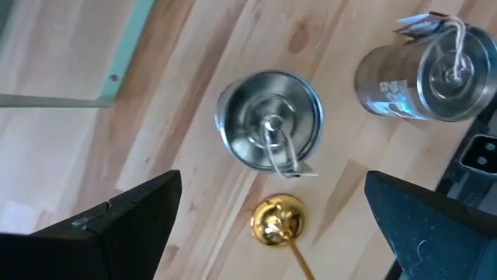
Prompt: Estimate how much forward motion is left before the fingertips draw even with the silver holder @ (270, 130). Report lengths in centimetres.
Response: Something like 7.9 cm.

